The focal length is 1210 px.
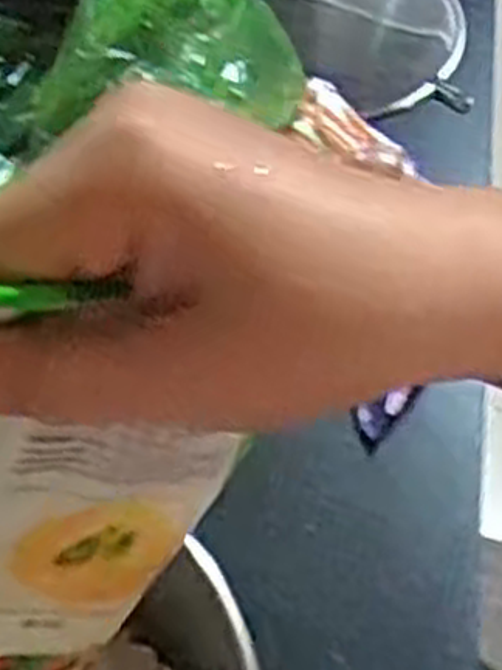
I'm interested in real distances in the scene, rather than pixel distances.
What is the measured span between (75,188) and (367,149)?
0.447 meters

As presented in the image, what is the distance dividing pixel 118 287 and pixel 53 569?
10.2 cm

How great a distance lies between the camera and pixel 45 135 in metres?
0.641

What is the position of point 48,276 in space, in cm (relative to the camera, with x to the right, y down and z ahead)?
(-4.1, -1.2, 24.6)

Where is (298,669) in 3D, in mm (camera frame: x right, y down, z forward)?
(51, 361, 1377)

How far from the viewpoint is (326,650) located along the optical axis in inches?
54.41

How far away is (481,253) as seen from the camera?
267 mm

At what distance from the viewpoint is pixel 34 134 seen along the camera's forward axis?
0.643 metres

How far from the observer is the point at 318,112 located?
671 millimetres

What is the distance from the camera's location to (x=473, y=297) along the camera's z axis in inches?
10.39

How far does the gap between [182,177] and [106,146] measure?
0.016m

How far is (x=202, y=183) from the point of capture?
0.787 feet

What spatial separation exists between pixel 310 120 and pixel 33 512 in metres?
0.407

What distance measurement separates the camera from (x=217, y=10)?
0.642m

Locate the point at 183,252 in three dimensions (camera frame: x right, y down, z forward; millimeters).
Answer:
(-13, -16, 237)

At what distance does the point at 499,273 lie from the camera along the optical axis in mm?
268
